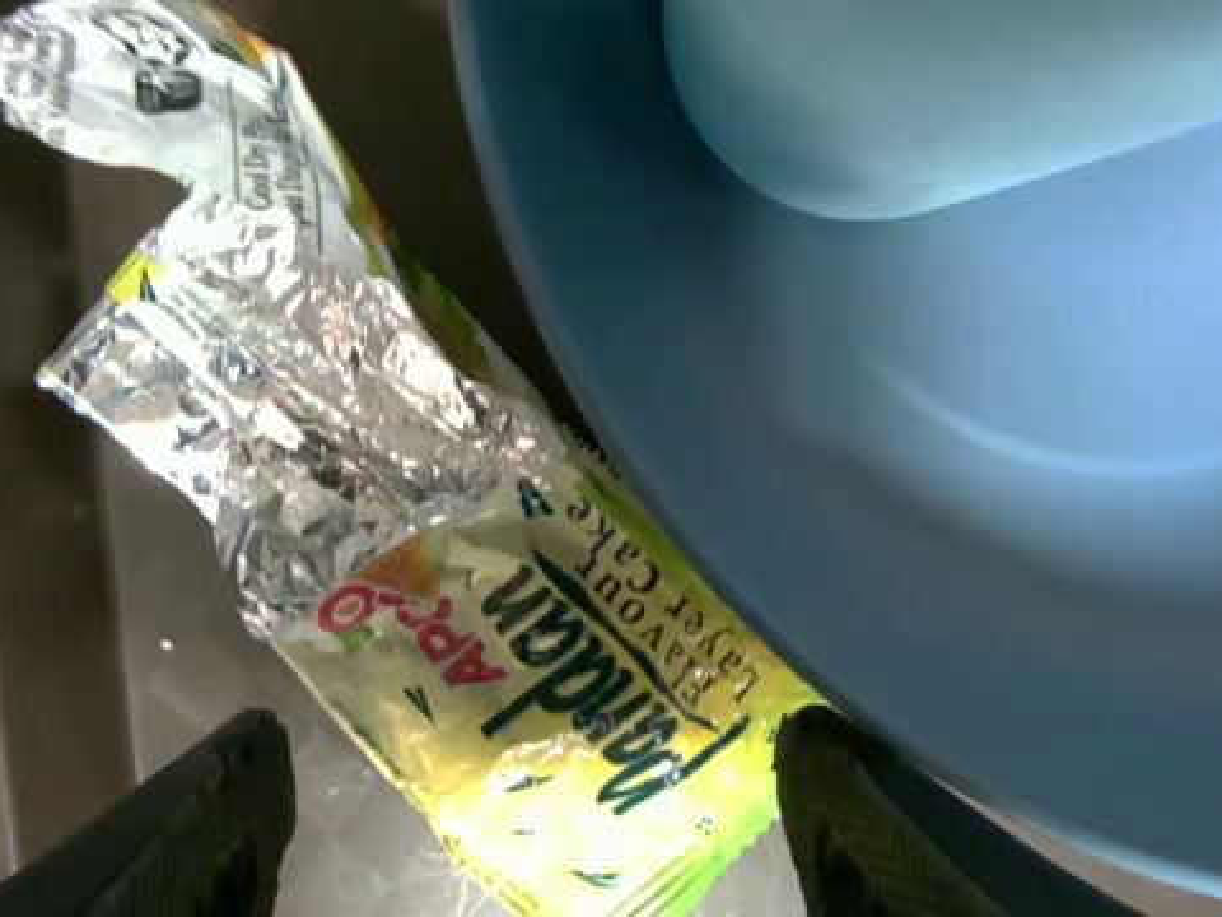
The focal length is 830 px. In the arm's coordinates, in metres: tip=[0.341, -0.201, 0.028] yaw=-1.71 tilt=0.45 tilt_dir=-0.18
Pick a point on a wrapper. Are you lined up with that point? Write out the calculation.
Wrapper: pixel (474, 597)
Going straight down, the gripper lands at: (518, 702)
Gap right in the image ≈ -0.006 m
Gap up in the image ≈ 0.014 m
Image right, in the arm's axes = (cos(yaw), sin(yaw)) = (cos(-1.71), sin(-1.71)) = (-0.139, -0.990)
Image up, in the arm's axes = (-sin(yaw), cos(yaw)) = (0.990, -0.139)
Move = gap right · image right + gap up · image up = -0.006 · (-0.139, -0.990) + 0.014 · (0.990, -0.139) = (0.015, 0.004) m
New position = tip + move = (0.341, -0.201) + (0.015, 0.004) = (0.356, -0.197) m
Length of the move = √(0.015² + 0.004²) = 0.016 m
Lined up (within 0.02 m)? 0.016 < 0.02, so yes
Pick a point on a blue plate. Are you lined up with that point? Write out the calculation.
Blue plate: pixel (966, 416)
Going straight down, the gripper lands at: (518, 702)
Gap right in the image ≈ 0.067 m
Gap up in the image ≈ 0.041 m
Image right, in the arm's axes = (cos(yaw), sin(yaw)) = (cos(-1.71), sin(-1.71)) = (-0.139, -0.990)
Image up, in the arm's axes = (-sin(yaw), cos(yaw)) = (0.990, -0.139)
Move = gap right · image right + gap up · image up = 0.067 · (-0.139, -0.990) + 0.041 · (0.990, -0.139) = (0.031, -0.072) m
New position = tip + move = (0.341, -0.201) + (0.031, -0.072) = (0.372, -0.273) m
Length of the move = √(0.031² + (-0.072)²) = 0.078 m
Lined up (within 0.02 m)? 0.078 ≥ 0.02, so no
